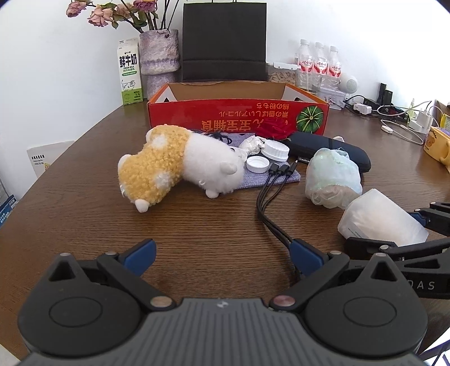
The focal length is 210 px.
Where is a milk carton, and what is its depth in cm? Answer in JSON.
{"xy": [128, 48], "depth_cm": 52.1}
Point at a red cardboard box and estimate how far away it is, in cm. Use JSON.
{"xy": [214, 105], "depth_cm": 32.4}
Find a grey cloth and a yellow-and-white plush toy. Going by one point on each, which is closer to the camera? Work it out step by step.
Grey cloth: pixel (252, 179), depth ≈ 25.3 cm
Yellow-and-white plush toy: pixel (175, 153), depth ≈ 21.3 cm
Comparison: 21.3 < 25.3
Closer: yellow-and-white plush toy
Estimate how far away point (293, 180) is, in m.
0.255
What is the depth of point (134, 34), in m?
0.561
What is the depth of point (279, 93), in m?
0.533
